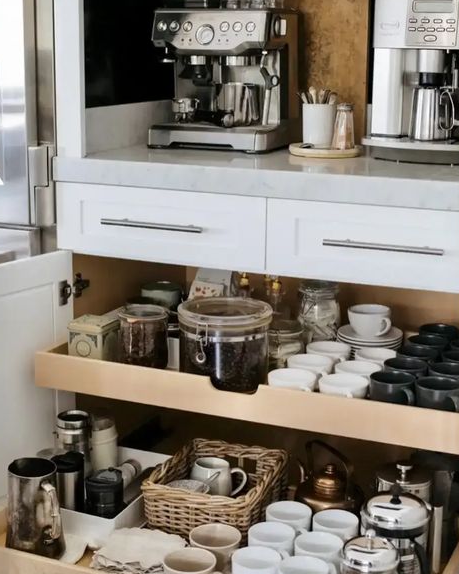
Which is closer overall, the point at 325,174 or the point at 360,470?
the point at 325,174

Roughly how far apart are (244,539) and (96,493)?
331 mm

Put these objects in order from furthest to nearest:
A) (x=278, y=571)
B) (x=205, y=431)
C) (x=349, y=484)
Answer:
(x=205, y=431) > (x=349, y=484) > (x=278, y=571)

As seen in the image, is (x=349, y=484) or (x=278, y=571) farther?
(x=349, y=484)

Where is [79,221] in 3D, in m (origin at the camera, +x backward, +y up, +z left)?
(-2.24, 0.15, 0.34)

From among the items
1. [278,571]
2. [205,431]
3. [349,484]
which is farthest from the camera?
[205,431]

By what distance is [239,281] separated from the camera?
245 centimetres

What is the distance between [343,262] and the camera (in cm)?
201

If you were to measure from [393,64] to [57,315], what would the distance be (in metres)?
0.95

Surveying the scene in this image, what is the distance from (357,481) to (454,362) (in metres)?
0.58

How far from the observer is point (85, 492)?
83.7 inches

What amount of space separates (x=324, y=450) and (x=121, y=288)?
66cm

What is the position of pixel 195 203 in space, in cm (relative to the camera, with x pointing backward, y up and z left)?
(-211, 18, 7)

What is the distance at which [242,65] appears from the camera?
2.35m

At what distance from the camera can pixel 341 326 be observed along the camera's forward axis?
8.00 ft

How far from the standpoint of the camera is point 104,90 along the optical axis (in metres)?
2.33

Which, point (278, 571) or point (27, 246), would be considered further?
point (27, 246)

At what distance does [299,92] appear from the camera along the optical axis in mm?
2535

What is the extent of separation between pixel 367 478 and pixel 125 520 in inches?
27.5

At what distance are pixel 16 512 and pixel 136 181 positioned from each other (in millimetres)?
742

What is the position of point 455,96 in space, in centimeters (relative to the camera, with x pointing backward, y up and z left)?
(-220, 42, -50)

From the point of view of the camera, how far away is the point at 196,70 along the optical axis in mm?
2421

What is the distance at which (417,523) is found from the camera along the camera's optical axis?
5.90 feet
